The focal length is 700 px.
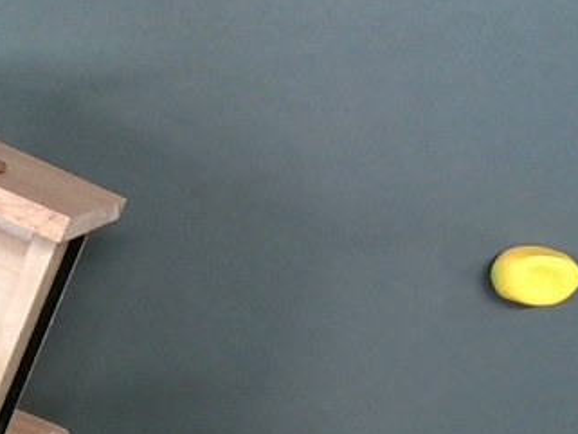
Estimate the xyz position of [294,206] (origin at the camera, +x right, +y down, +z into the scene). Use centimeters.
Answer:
(0.5, -0.9, 66.3)

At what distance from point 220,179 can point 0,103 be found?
20.9cm

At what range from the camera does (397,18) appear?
643 mm

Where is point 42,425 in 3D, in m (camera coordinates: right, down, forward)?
(-0.245, 0.207, 0.669)

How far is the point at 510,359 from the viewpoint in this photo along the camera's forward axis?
2.282 ft

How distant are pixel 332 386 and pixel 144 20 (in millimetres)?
390

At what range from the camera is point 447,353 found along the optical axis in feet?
2.27

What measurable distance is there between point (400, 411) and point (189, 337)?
22.9cm

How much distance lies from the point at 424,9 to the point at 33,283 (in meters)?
0.43

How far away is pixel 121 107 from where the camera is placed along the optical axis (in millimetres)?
643

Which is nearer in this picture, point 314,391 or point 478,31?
point 478,31

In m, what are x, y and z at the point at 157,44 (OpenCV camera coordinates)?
(-0.117, -0.153, 0.637)

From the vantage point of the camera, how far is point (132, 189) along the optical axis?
654mm

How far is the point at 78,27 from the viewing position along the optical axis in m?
0.63

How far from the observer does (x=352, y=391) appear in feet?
2.28

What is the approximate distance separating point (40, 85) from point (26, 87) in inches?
0.52

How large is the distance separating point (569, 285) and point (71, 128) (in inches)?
19.05

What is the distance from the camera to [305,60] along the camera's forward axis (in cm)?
64.4

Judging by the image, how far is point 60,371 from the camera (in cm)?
67.7
